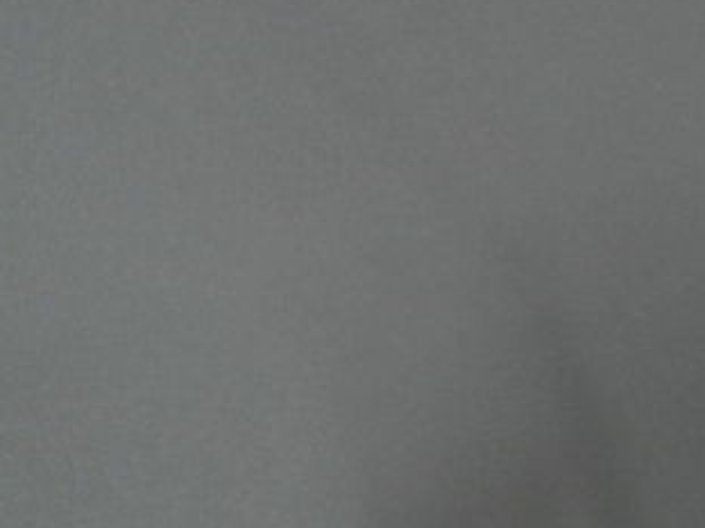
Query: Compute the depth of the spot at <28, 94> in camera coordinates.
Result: 7.1 in
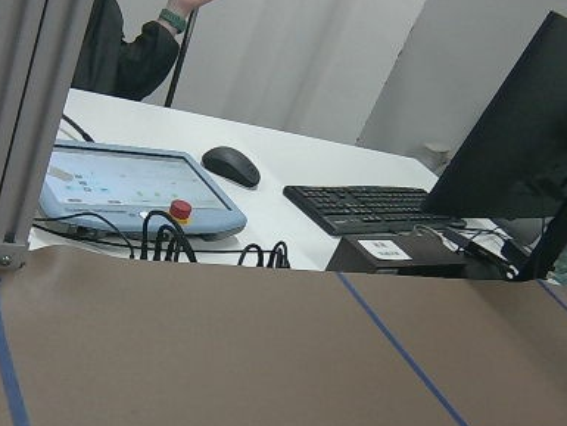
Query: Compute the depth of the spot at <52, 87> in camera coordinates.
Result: 19.7 in
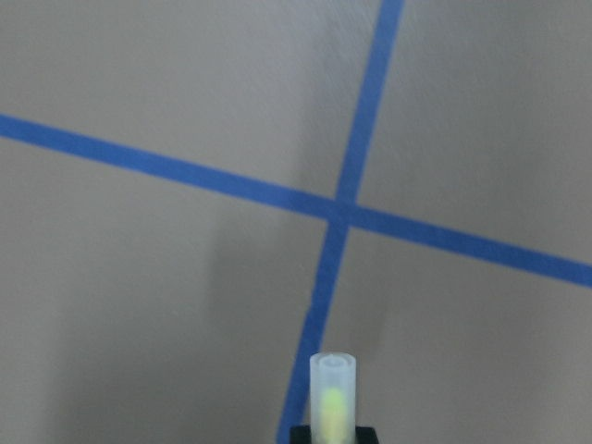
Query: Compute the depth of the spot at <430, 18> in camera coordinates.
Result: 7.7 in
